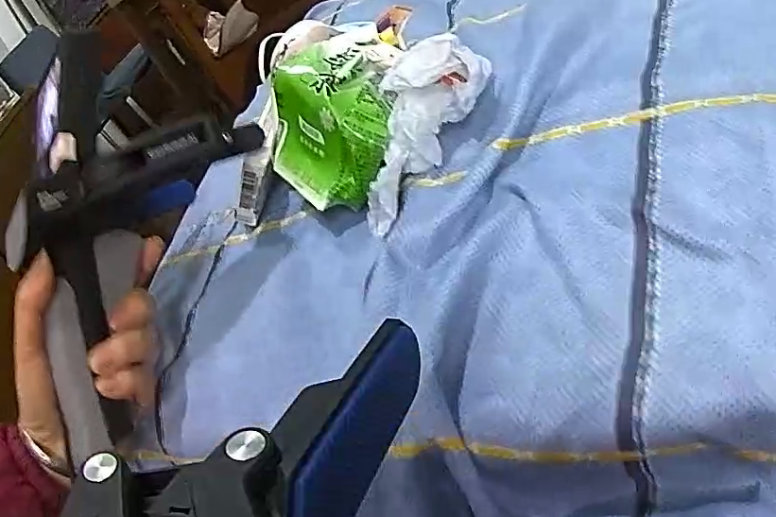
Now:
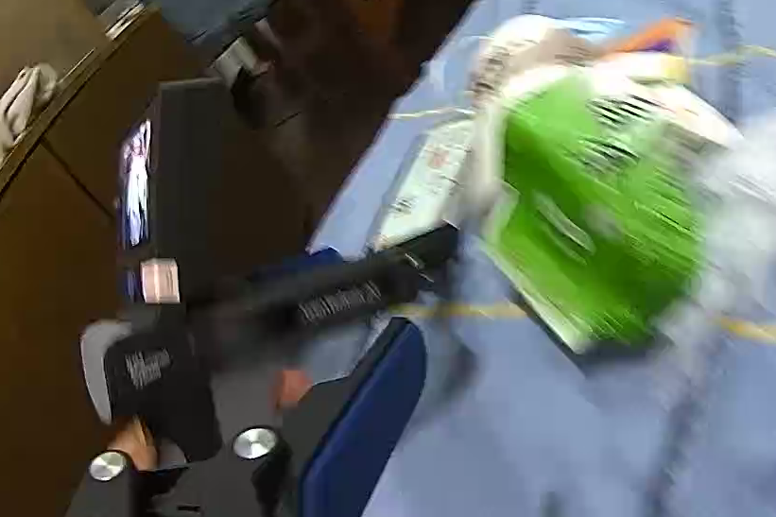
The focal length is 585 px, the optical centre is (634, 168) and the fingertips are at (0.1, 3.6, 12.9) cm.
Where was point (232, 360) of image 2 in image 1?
[106, 215]
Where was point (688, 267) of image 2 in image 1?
[381, 142]
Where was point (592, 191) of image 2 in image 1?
[320, 103]
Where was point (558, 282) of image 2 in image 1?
[312, 172]
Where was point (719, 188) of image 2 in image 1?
[390, 87]
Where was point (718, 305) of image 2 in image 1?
[397, 161]
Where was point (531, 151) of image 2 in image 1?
[289, 90]
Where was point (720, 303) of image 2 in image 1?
[398, 160]
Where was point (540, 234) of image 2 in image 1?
[302, 146]
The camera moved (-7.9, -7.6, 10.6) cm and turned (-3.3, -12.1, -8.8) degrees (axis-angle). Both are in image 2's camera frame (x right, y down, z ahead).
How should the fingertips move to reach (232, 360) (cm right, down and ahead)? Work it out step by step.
In image 1: (106, 215)
Lens distortion: too large to triangulate
Depth by eye ≈ 15.1 cm
Right of the camera ≈ -13.3 cm
Down from the camera ≈ 6.3 cm
From the fingertips = (right, down, depth) − fingertips = (-13.3, 6.3, 15.1) − (0.1, 3.6, 12.9) = (-13.4, 2.7, 2.2) cm
Between the fingers? no
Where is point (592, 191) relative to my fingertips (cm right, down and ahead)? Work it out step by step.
In image 1: (320, 103)
Lens distortion: too large to triangulate
Depth by eye ≈ 18.0 cm
Right of the camera = (x − centre x) × depth ÷ focal length = (592 − 634) × 18.0 ÷ 585 = -1.3 cm
Down from the camera = (y − centre y) × depth ÷ focal length = (191 − 168) × 18.0 ÷ 585 = 0.7 cm
From the fingertips = (right, down, depth) − fingertips = (-1.3, 0.7, 18.0) − (0.1, 3.6, 12.9) = (-1.4, -2.9, 5.1) cm
Between the fingers? no
